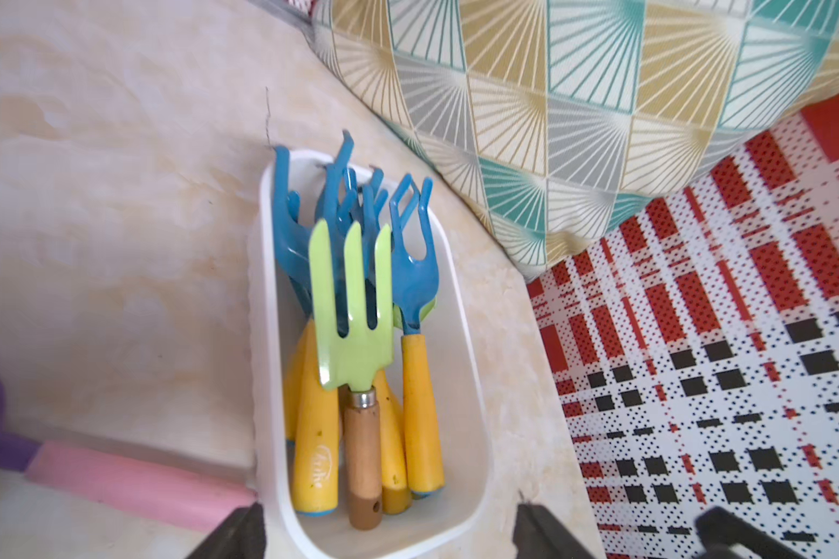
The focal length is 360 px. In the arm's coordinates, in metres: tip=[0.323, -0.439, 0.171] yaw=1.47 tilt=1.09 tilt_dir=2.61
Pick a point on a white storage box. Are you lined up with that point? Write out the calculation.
White storage box: pixel (408, 526)
Going straight down, the gripper lands at: (215, 520)
Offset right in the image ≈ 0.112 m
Offset up in the image ≈ -0.004 m
Image right, in the arm's axes = (cos(yaw), sin(yaw)) = (cos(1.47), sin(1.47)) = (0.101, 0.995)
Image up, in the arm's axes = (-sin(yaw), cos(yaw)) = (-0.995, 0.101)
Move = offset right · image right + offset up · image up = 0.112 · (0.101, 0.995) + (-0.004) · (-0.995, 0.101) = (0.015, 0.111) m
New position = tip + move = (0.323, -0.439) + (0.015, 0.111) = (0.338, -0.328) m
Distance to move = √(0.015² + 0.111²) = 0.112 m
Lined up (within 0.02 m)? 0.112 ≥ 0.02, so no
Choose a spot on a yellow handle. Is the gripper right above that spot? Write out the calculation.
Yellow handle: pixel (427, 481)
Going straight down, the gripper lands at: (215, 520)
Offset right in the image ≈ 0.117 m
Offset up in the image ≈ 0.021 m
Image right, in the arm's axes = (cos(yaw), sin(yaw)) = (cos(1.47), sin(1.47)) = (0.101, 0.995)
Image up, in the arm's axes = (-sin(yaw), cos(yaw)) = (-0.995, 0.101)
Move = offset right · image right + offset up · image up = 0.117 · (0.101, 0.995) + 0.021 · (-0.995, 0.101) = (-0.009, 0.119) m
New position = tip + move = (0.323, -0.439) + (-0.009, 0.119) = (0.314, -0.320) m
Distance to move = √((-0.009)² + 0.119²) = 0.119 m
Lined up (within 0.02 m)? 0.119 ≥ 0.02, so no
